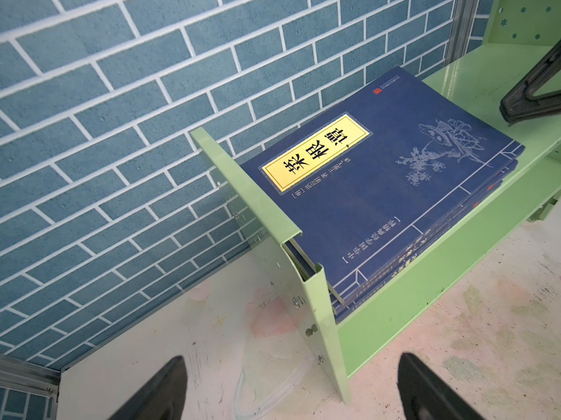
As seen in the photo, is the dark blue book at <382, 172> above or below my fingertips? Above.
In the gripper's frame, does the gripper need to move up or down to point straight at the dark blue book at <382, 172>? Up.
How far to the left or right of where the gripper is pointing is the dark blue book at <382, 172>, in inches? 2.9 inches to the right.
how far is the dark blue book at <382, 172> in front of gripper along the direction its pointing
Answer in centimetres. ~12.2 centimetres.
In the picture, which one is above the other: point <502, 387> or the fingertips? The fingertips.
